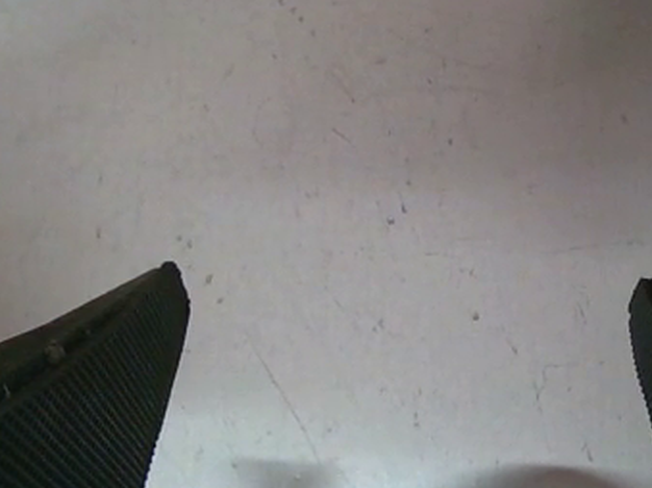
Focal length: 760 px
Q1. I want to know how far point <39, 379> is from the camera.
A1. approximately 0.099 meters

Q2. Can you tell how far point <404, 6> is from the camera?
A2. approximately 0.265 meters

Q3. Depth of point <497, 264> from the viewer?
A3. approximately 0.250 meters

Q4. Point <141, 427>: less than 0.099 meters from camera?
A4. nope

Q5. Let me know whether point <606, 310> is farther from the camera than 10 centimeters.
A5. yep

